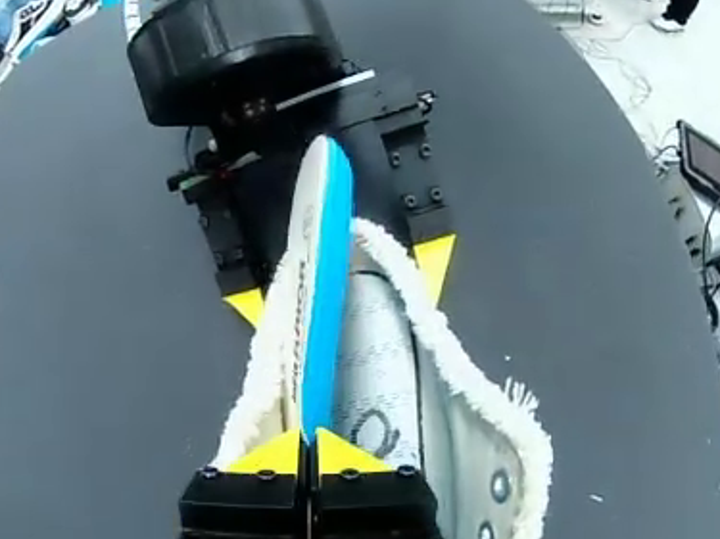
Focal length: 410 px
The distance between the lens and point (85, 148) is 11 inches.
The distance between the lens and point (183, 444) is 8 inches.
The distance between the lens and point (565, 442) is 7 inches.
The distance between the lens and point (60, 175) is 11 inches.
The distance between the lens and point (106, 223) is 10 inches.
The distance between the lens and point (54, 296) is 9 inches.
